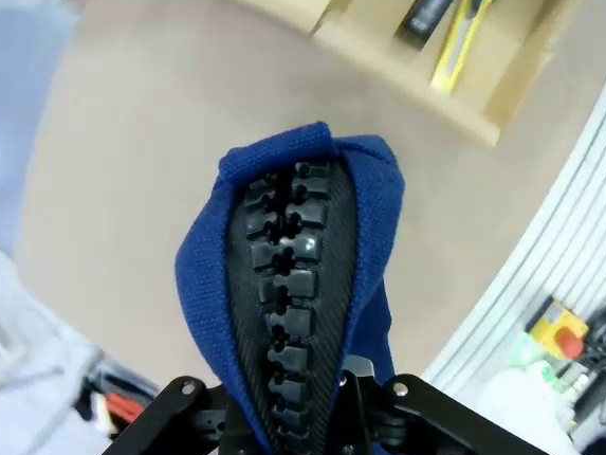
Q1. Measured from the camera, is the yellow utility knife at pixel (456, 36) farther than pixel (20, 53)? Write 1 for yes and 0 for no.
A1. 0

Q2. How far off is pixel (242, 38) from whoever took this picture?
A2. The camera depth at pixel (242, 38) is 370 mm.

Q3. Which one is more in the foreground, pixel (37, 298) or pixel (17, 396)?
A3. Of pixel (17, 396) and pixel (37, 298), the one nearer the lens is pixel (37, 298).

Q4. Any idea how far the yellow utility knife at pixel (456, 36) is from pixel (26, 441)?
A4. Pixel (26, 441) lies at a distance from the yellow utility knife at pixel (456, 36) of about 3418 mm.

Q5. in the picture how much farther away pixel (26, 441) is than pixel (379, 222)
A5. With pixel (379, 222) set to zero depth, pixel (26, 441) sits at 1975 mm.

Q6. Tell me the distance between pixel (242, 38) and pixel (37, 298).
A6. Between pixel (242, 38) and pixel (37, 298), the distance is 489 mm.

